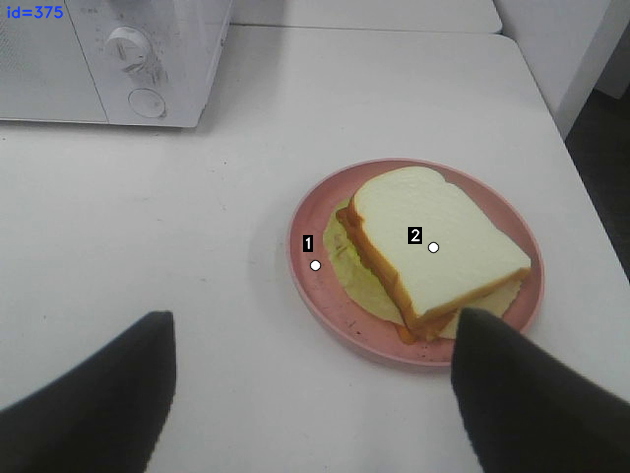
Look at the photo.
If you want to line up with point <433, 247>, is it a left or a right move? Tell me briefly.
It's right for point <433, 247>.
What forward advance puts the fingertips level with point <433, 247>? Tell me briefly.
9.5 inches.
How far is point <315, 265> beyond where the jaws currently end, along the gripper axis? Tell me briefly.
10.6 inches ahead.
